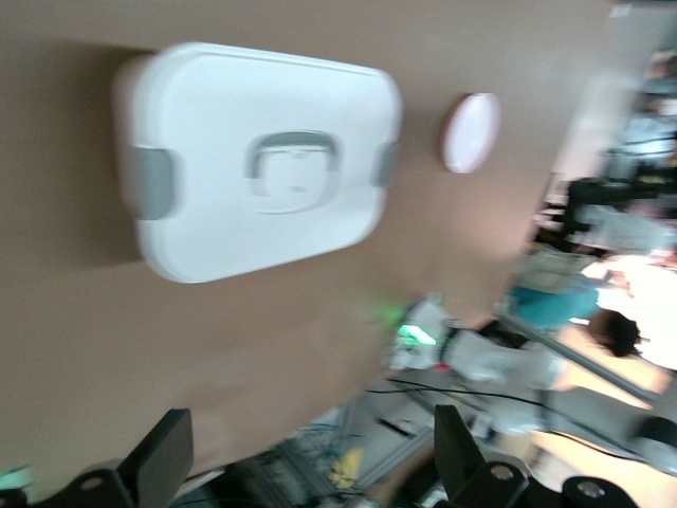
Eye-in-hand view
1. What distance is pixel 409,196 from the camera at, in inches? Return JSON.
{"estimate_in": 36.6}
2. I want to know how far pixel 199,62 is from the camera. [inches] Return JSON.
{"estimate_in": 13.6}
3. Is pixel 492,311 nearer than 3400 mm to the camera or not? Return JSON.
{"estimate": true}
